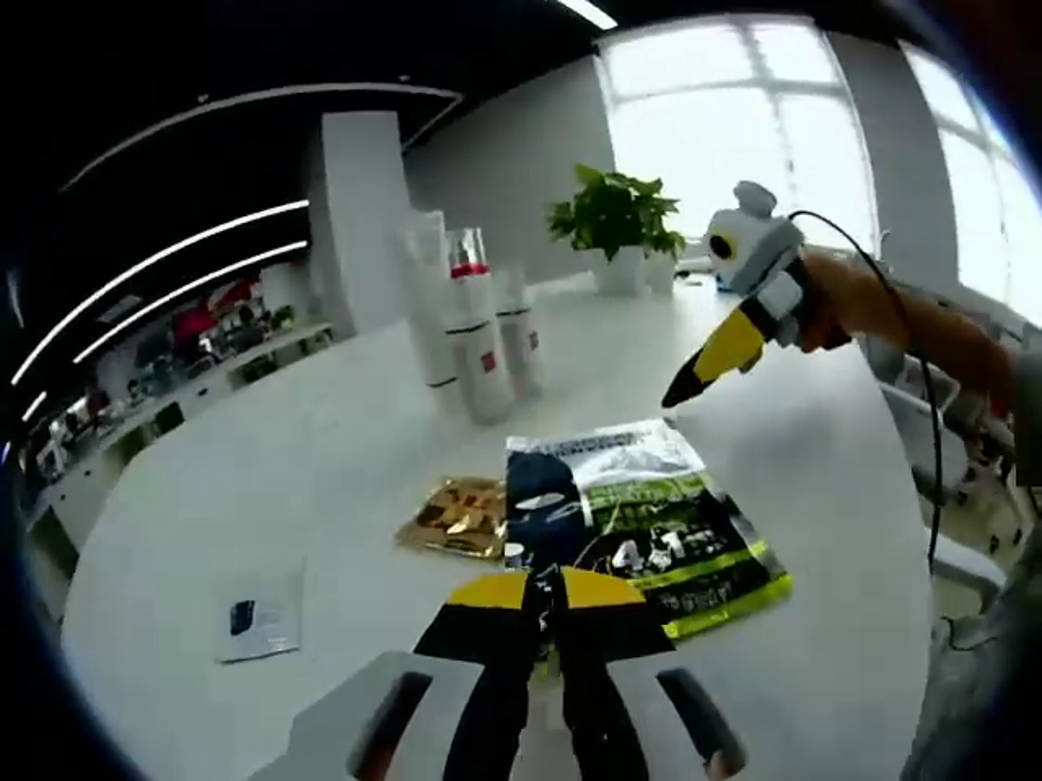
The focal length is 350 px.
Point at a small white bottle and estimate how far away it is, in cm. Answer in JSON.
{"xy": [472, 329], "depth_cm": 24.8}
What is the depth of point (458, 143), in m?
2.456
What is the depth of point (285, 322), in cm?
306.1
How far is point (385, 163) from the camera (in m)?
2.096
